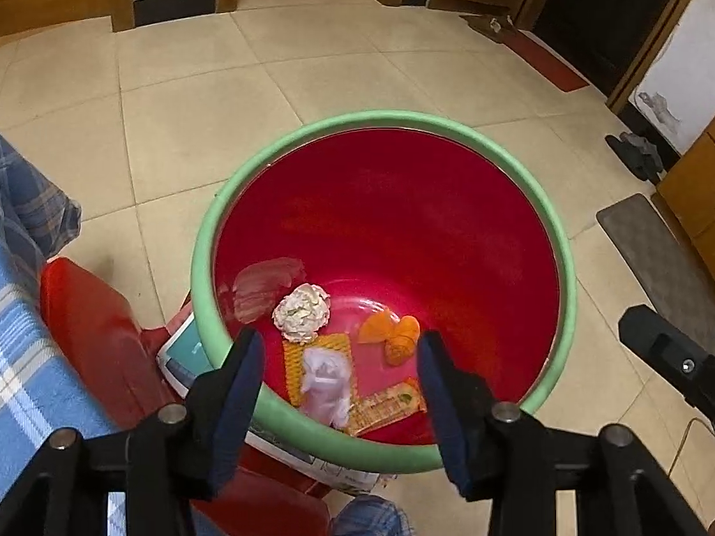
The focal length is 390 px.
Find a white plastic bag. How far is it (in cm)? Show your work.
Location: (326, 384)
Edge pixels: (301, 385), (350, 389)
Size in the image = sqrt((350 - 301)^2 + (389 - 385)^2) = 49 px
Real size ≈ 5.1 cm
Depth = focal length * real size / size in the image = 390 * 5.1 / 49 = 40.6 cm
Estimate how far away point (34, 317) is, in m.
0.140
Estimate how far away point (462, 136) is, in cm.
28.5
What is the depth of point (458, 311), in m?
0.385
